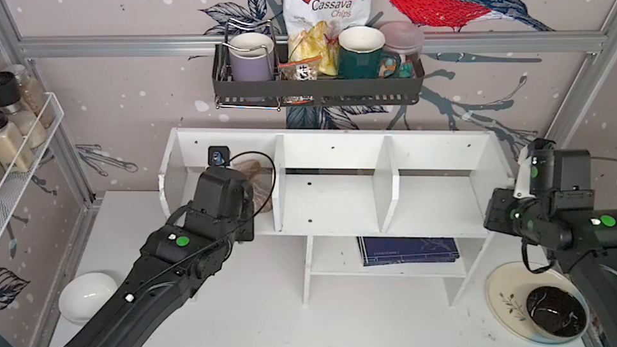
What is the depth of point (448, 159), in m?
0.87
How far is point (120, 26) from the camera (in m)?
0.92
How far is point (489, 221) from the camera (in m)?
0.70
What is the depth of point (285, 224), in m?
0.84
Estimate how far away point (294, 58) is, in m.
0.88
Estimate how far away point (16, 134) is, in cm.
80.0
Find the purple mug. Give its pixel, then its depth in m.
(250, 53), 0.816 m
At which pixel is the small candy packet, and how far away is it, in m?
(307, 71), 0.859 m
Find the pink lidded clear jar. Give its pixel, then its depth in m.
(405, 38), 0.863 m
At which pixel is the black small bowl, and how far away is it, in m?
(549, 309), 0.962 m
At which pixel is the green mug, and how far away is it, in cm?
(360, 51), 80.8 cm
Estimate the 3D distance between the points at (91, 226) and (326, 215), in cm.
66.0
